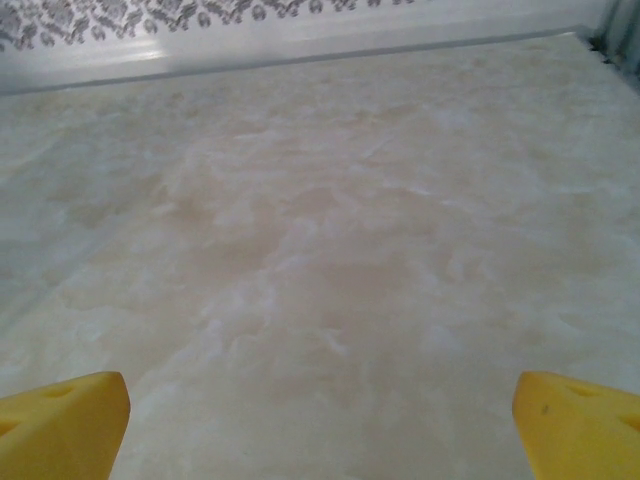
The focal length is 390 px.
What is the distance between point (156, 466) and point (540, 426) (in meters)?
0.15

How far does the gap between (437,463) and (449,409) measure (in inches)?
0.88

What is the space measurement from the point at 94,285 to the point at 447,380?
0.20 metres

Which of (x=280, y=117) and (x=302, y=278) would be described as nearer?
(x=302, y=278)

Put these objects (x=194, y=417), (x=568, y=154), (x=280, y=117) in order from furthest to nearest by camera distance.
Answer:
(x=280, y=117) > (x=568, y=154) > (x=194, y=417)

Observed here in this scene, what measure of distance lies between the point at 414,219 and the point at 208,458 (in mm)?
168

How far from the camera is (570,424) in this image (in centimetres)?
7.4

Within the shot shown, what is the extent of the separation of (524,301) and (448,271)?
0.130ft

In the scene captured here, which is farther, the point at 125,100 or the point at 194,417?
the point at 125,100

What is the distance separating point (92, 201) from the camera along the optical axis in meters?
0.29

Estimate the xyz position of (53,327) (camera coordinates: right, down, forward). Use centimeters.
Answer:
(-14.9, 4.6, 21.8)

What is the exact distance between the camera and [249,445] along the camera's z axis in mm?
165

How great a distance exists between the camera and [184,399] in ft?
0.59

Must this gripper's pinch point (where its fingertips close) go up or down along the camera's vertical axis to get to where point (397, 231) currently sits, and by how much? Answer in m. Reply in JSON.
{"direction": "up", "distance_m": 0.043}

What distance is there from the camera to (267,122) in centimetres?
33.9

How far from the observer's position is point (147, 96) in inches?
15.72

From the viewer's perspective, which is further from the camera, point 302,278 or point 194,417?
point 302,278

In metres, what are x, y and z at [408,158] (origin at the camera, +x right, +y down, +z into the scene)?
(0.064, -0.062, 0.284)

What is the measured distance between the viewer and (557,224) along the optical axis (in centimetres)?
22.7

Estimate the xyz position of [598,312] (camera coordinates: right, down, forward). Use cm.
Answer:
(13.4, 3.3, 18.8)

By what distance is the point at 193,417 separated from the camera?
17.6 centimetres

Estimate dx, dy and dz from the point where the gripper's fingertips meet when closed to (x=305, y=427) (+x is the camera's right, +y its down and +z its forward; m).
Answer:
(-0.007, 0.043, 0.074)

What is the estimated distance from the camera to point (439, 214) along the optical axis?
0.796ft

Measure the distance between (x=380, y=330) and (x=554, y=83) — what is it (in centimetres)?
28.3

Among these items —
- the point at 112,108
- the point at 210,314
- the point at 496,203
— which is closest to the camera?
the point at 210,314

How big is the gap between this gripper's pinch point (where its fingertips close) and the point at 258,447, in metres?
0.09

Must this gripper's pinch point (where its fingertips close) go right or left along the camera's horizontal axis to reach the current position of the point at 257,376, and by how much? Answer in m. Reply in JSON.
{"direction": "left", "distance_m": 0.030}
